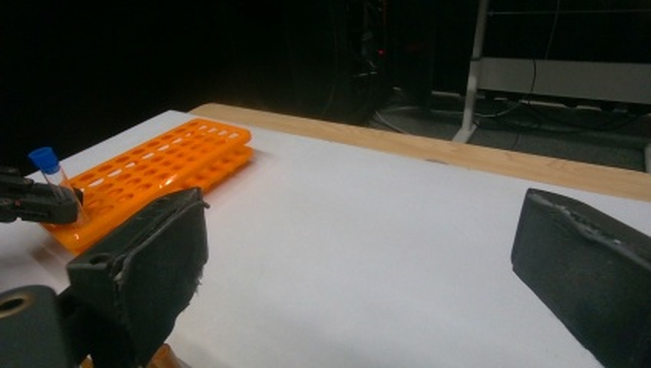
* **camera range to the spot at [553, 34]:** 1562 millimeters.
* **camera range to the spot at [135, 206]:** 346 millimeters.
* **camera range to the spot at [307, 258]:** 319 millimeters.
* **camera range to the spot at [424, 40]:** 1646 millimeters.
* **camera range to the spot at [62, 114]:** 995 millimeters.
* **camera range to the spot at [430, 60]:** 1619 millimeters.
